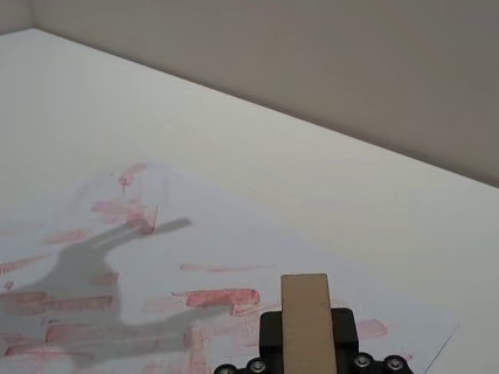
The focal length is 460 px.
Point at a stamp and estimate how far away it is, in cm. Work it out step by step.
Location: (306, 341)
Edge pixels: (283, 347), (334, 345)
Apparent size = √((334 - 283)² + (347 - 345)²) = 51 px
Real size ≈ 1.7 cm
Depth = focal length · real size / apparent size = 460 · 1.7 / 51 = 15.3 cm
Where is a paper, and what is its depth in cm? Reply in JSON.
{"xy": [255, 256], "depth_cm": 30.1}
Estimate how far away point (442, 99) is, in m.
0.381
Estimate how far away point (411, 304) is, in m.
0.270
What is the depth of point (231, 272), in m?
0.288
